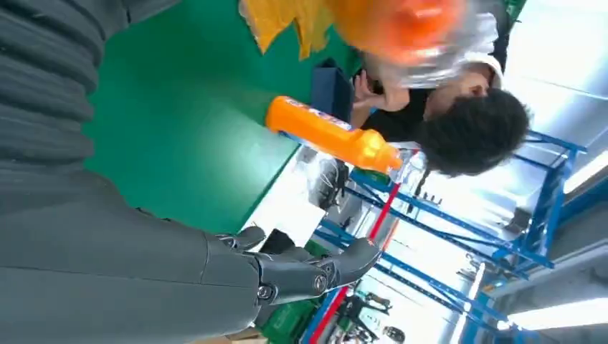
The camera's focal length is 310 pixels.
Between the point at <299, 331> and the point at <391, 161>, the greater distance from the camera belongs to the point at <299, 331>.
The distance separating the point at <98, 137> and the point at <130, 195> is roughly 0.101 m.
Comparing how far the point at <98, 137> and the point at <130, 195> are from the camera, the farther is the point at <130, 195>.
